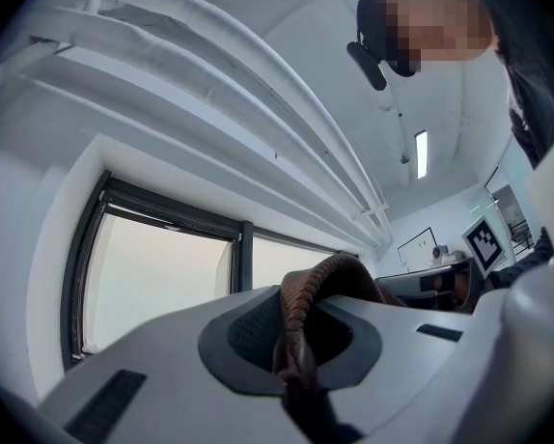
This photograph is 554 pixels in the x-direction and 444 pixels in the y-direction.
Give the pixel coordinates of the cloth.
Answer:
(310, 291)

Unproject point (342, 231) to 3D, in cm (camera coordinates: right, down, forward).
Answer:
(79.1, 11.5, 167.1)

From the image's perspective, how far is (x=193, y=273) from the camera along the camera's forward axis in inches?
29.38

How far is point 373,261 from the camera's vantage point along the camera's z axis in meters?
2.552

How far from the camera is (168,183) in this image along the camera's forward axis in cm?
61.1

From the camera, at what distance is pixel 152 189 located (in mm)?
639

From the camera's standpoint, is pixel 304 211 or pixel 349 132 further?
pixel 349 132

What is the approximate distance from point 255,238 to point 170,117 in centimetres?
95.8

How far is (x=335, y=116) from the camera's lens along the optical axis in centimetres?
159.7

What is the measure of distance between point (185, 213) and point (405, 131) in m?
3.229

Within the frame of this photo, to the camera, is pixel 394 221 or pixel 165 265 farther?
pixel 394 221

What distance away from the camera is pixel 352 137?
186.5 cm

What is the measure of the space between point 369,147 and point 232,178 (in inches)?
93.80

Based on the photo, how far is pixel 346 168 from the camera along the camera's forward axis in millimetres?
867

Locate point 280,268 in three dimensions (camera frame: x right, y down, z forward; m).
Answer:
(0.027, 0.409, 1.239)

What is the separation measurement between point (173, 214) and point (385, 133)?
2820 millimetres

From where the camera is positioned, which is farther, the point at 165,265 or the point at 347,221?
the point at 347,221

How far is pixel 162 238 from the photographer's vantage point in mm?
681
